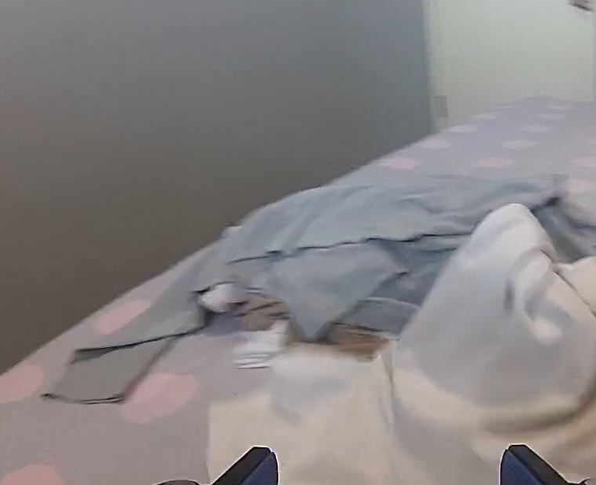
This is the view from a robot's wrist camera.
(1) The point at (214, 212) is how far from the camera?
1. 127 cm
2. 263 cm
3. 183 cm
Solution: 3.
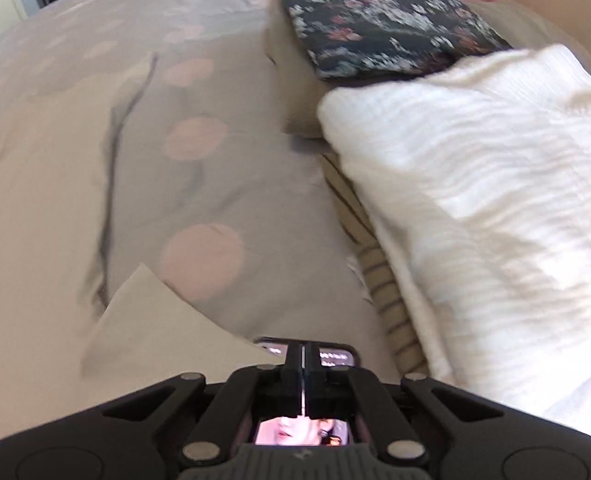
(2) The point at (483, 120) is how far from the camera?
1. 37 cm
2. 9 cm
3. 18 cm
4. 5 cm
Solution: 3.
